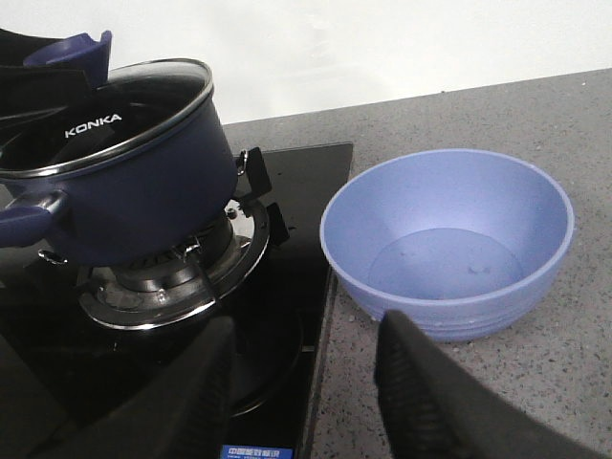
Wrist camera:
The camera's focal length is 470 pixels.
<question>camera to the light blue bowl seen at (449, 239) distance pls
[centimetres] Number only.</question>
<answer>35.7</answer>
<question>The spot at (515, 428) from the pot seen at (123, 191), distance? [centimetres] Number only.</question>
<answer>28.1</answer>
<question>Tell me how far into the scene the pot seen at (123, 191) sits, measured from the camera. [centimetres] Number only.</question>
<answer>30.1</answer>
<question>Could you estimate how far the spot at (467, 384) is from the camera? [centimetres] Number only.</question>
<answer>8.0</answer>
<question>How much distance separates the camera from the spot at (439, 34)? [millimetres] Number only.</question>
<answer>546</answer>
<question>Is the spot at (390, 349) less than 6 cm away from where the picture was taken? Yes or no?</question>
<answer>no</answer>
